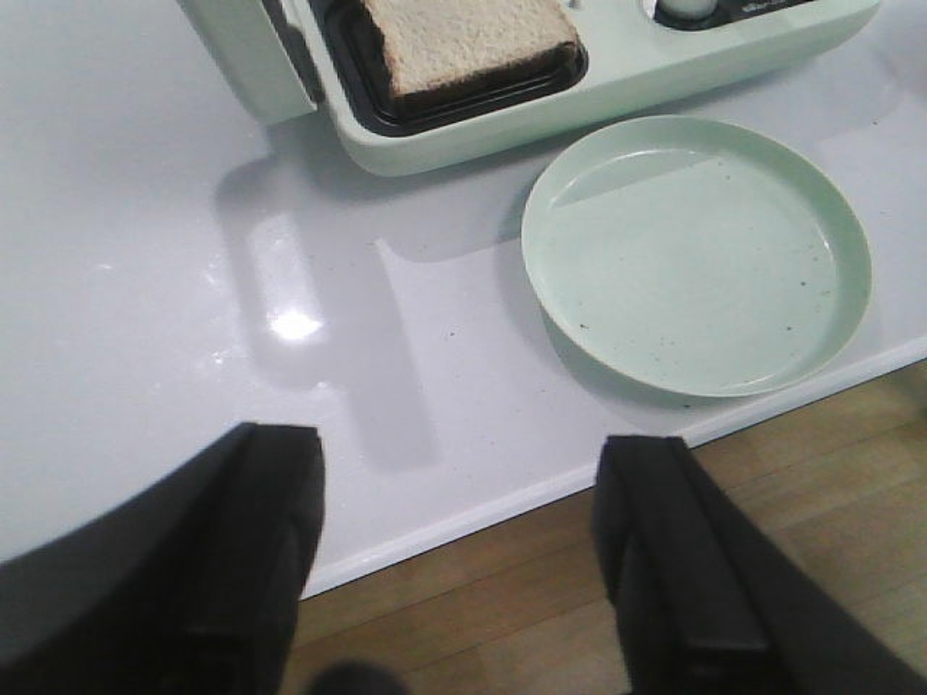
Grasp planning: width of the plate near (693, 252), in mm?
around 185 mm
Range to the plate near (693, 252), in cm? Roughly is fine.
around 40 cm
